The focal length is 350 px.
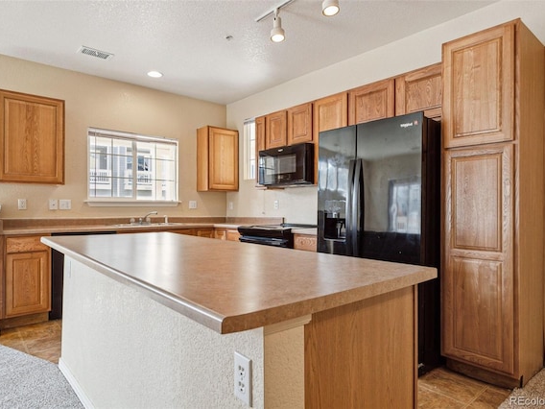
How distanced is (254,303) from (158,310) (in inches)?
26.3

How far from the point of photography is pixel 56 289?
135 inches

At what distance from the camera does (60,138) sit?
3.79m

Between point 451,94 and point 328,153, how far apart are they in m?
1.01

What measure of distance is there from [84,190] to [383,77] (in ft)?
11.5

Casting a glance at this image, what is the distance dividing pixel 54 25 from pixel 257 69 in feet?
6.52

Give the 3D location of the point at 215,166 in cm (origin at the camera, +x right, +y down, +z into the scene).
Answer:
(-80, -53, 491)

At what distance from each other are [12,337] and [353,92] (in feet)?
12.5

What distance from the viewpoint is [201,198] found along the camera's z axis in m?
5.10

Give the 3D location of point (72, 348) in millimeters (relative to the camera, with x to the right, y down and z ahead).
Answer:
(-1257, 901, 2190)

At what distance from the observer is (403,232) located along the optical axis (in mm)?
2456

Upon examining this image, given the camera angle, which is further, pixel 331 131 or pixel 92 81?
pixel 92 81

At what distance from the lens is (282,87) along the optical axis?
14.7 feet

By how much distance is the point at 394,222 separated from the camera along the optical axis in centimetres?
251

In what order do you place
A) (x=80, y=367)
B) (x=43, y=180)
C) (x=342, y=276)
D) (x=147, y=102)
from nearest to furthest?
(x=342, y=276), (x=80, y=367), (x=43, y=180), (x=147, y=102)

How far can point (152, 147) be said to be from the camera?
4.71 metres

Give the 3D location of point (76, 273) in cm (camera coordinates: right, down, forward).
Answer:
(-121, 42, 216)

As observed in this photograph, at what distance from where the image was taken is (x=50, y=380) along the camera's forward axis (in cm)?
224

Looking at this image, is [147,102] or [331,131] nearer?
[331,131]

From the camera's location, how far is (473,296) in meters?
2.33

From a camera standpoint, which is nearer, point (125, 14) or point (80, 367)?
point (80, 367)

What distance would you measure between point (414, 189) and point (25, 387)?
110 inches

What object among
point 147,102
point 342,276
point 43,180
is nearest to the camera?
point 342,276
